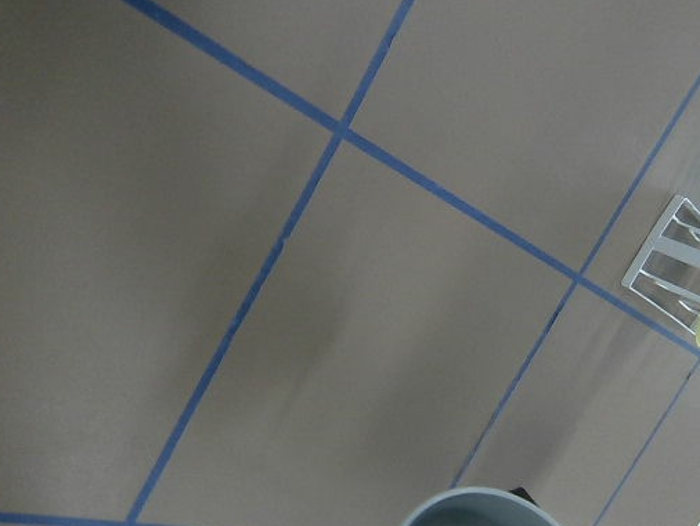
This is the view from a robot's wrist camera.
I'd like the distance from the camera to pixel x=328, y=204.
~55.4 centimetres
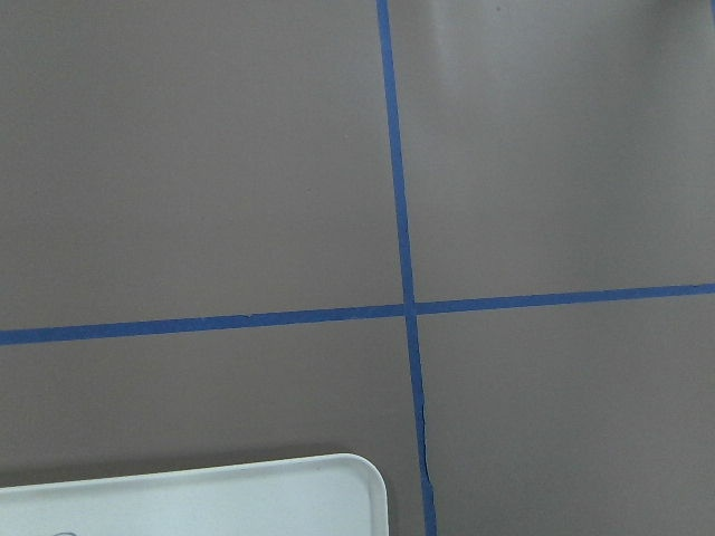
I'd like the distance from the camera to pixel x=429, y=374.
~43.3 centimetres
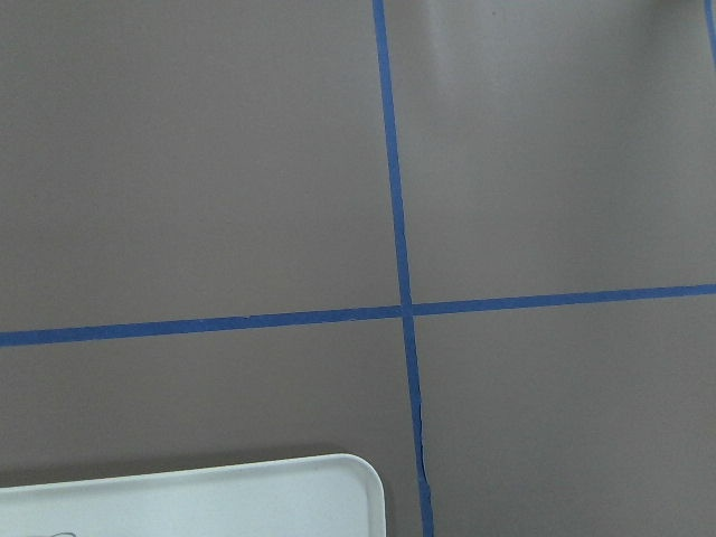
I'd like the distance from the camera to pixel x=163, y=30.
~42.3 centimetres
